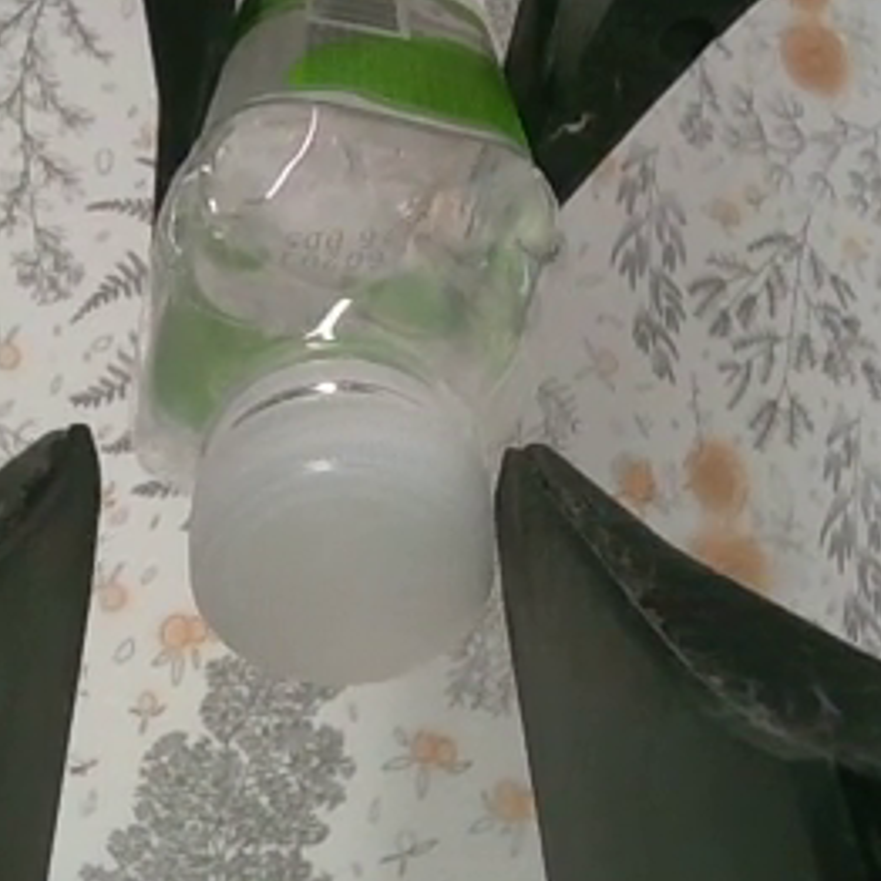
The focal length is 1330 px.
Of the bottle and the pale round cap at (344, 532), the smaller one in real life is the pale round cap.
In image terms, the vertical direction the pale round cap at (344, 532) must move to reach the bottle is up.
